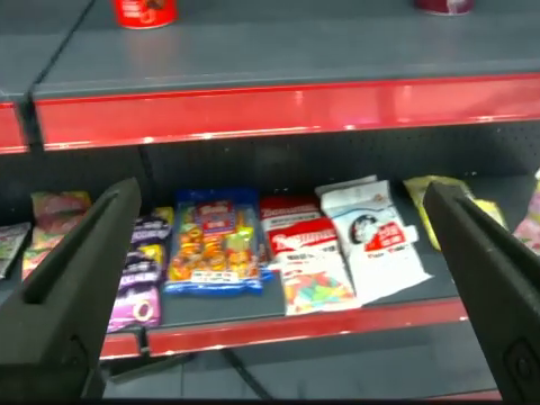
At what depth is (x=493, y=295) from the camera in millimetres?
90

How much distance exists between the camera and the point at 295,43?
0.362m

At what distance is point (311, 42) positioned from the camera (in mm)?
364

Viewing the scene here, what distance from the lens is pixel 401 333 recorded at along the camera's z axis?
3.291ft

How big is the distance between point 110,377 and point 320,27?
2.922ft

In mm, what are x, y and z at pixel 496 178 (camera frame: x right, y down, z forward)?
(510, -54, 845)

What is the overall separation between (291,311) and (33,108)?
459 millimetres

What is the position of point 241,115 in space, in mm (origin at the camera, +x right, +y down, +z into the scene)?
(-23, -70, 299)

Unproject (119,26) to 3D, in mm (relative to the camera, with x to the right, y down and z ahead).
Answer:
(-163, -191, 396)

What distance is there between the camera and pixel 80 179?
704 mm

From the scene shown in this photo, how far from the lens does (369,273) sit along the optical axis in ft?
2.076

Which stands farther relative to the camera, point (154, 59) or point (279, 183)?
point (279, 183)

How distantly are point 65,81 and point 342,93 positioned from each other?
0.743 feet

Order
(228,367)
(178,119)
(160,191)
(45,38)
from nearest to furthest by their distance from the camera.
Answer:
(178,119), (45,38), (160,191), (228,367)

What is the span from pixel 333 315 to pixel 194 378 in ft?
1.561

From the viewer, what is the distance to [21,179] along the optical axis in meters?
0.685

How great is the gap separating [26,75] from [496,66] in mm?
398

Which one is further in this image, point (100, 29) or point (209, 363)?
point (209, 363)

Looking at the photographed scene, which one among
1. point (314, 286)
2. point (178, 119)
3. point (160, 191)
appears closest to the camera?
point (178, 119)

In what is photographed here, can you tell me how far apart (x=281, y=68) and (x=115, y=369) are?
0.867 metres

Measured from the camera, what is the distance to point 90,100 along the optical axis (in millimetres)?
284

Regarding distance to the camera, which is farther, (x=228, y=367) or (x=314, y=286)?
(x=228, y=367)

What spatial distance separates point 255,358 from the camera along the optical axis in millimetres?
932
